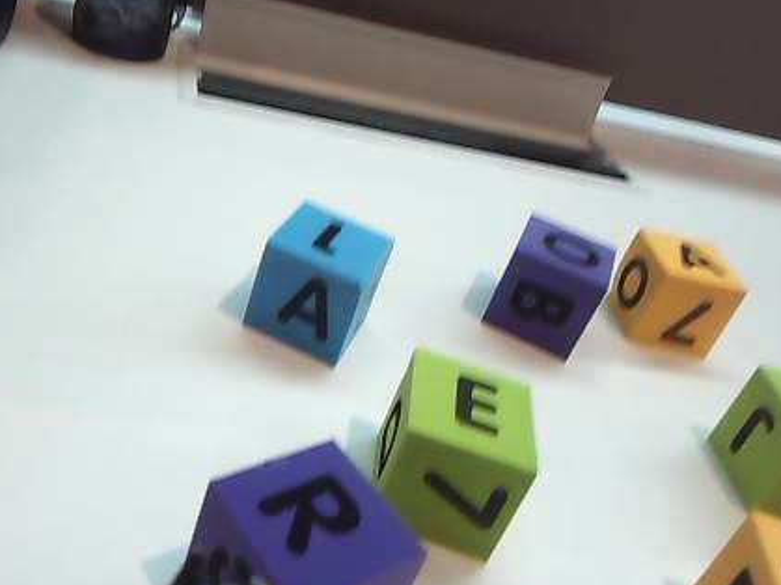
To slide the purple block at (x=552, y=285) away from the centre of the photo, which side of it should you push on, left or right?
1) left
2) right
1) left
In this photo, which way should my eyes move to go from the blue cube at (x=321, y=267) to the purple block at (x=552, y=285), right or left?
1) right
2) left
1) right
